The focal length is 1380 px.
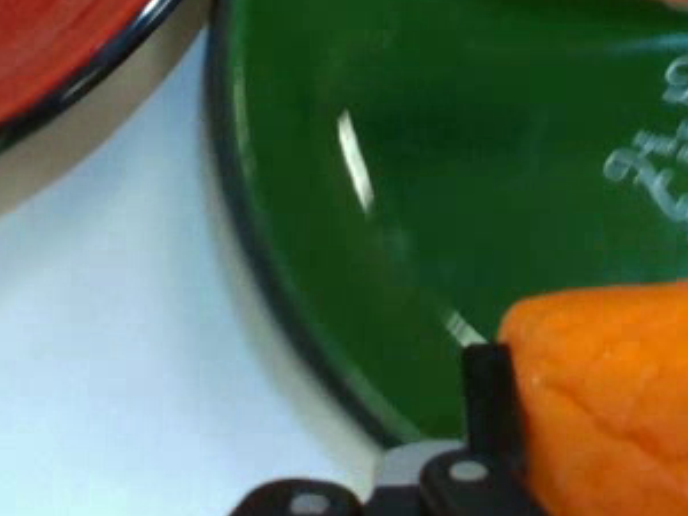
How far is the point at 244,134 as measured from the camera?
278mm

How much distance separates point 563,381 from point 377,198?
0.144m

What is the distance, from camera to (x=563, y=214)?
296mm

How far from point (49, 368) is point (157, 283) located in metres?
0.029

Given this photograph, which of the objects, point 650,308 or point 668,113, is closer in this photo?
point 650,308

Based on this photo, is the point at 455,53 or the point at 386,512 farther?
the point at 455,53

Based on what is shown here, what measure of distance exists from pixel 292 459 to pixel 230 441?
0.014 metres

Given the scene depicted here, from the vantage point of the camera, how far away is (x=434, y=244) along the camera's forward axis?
297 millimetres

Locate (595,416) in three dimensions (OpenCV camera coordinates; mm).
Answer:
(28, 18, 157)

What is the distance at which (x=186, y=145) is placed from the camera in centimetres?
31.2

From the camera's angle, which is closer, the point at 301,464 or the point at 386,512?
the point at 386,512

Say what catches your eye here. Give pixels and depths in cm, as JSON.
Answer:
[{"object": "green plate", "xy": [443, 152], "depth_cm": 30.1}]

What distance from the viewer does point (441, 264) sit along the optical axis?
29.6cm

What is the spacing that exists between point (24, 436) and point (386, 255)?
0.085m

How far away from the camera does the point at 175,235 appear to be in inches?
12.10

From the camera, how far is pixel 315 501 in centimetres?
13.7

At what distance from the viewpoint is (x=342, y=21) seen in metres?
0.304

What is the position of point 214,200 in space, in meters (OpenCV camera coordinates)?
(-0.029, -0.013, 0.308)
